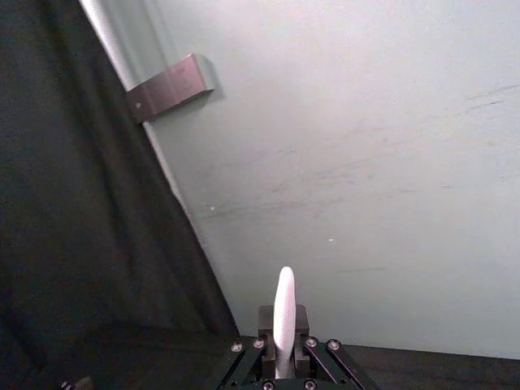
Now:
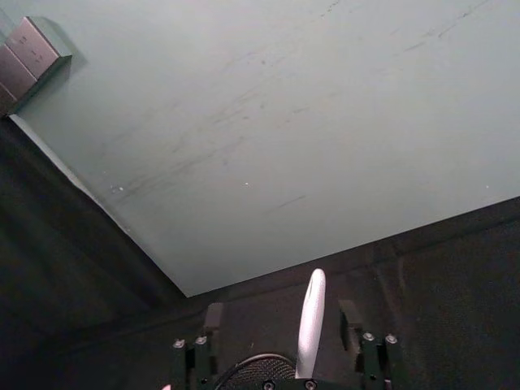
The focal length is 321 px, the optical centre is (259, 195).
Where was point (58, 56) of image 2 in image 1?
[204, 89]
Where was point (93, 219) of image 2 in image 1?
[180, 228]
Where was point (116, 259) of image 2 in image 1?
[187, 269]
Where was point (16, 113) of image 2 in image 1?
[150, 122]
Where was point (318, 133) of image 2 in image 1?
[417, 216]
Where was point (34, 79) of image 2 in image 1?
[177, 101]
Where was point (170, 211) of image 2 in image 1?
[249, 241]
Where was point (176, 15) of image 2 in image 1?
[318, 81]
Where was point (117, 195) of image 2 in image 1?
[206, 212]
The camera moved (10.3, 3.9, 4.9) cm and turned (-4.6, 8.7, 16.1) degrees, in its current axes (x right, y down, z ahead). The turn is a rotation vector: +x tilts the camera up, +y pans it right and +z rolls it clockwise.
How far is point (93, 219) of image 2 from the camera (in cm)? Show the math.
Match in image 1: (180, 228)
Lens distortion: small
Without the rotation = (180, 228) rotated by (4.6, -8.7, -16.1) degrees = (137, 232)
Shift in x = 137 − 93 = 44 px
Pixels from centre = 137 − 259 = -122 px
Depth = (focal length × move right − pixels from centre × move ahead) / shift = (321 × 10.3 − (-122) × 4.9) / 44 = (3306.3 − (-597.8)) / 44 = 3904.1 / 44 = 88.7 cm
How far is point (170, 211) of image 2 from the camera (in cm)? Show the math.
Match in image 1: (249, 241)
Lens distortion: small
Without the rotation = (249, 241) rotated by (4.6, -8.7, -16.1) degrees = (210, 223)
Shift in x = 210 − 170 = 40 px
Pixels from centre = 210 − 259 = -49 px
Depth = (focal length × move right − pixels from centre × move ahead) / shift = (321 × 10.3 − (-49) × 4.9) / 40 = (3306.3 − (-240.1)) / 40 = 3546.4 / 40 = 88.7 cm
